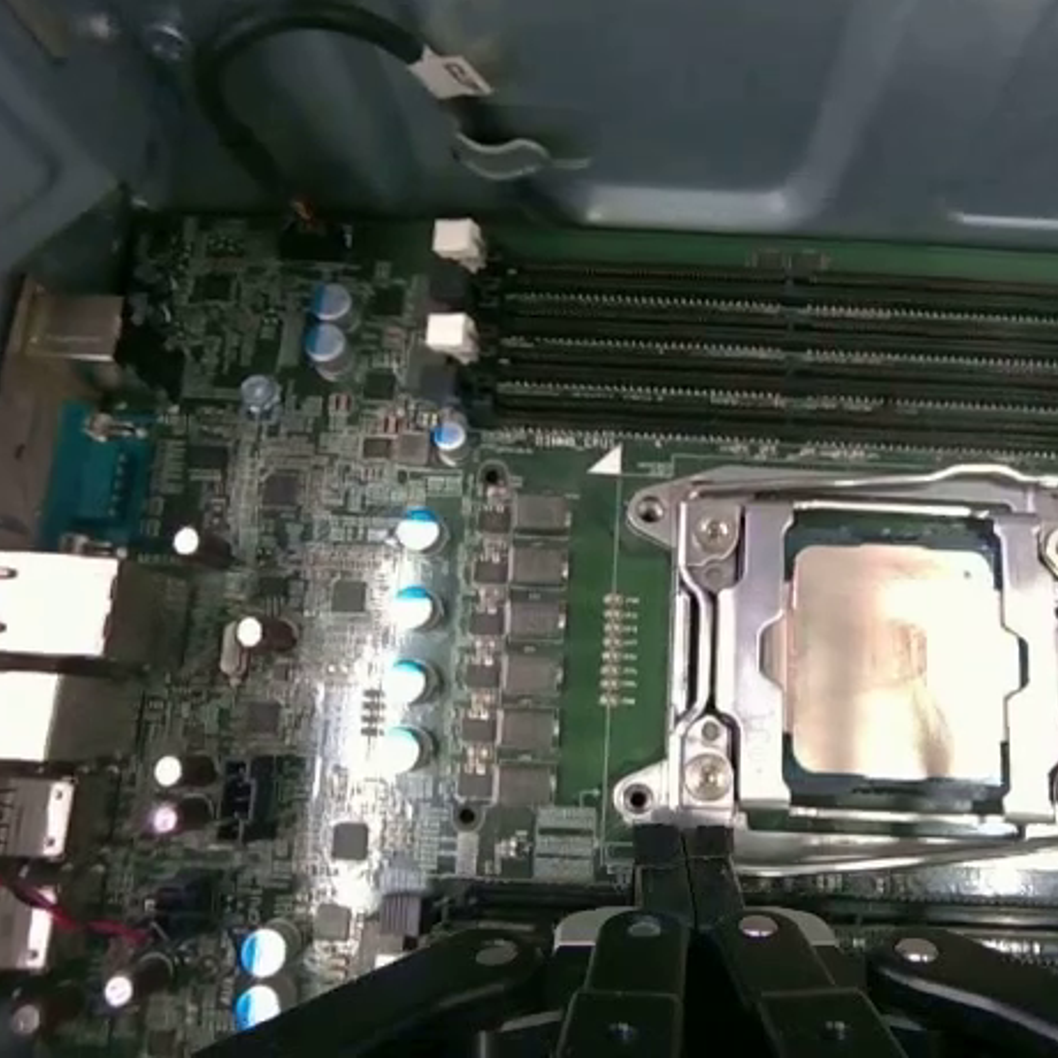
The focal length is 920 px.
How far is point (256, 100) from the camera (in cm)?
16.1
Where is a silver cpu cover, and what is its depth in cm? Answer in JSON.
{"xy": [886, 672], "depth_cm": 17.0}
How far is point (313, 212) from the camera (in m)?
0.194
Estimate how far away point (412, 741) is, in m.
0.166
